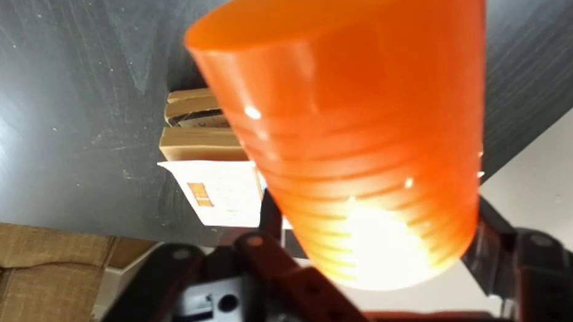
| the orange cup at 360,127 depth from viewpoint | 97 mm |
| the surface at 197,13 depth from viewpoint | 247 mm |
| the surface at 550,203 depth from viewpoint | 478 mm |
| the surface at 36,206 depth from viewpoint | 462 mm |
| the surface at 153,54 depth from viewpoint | 275 mm |
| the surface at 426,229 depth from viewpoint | 118 mm |
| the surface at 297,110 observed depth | 96 mm |
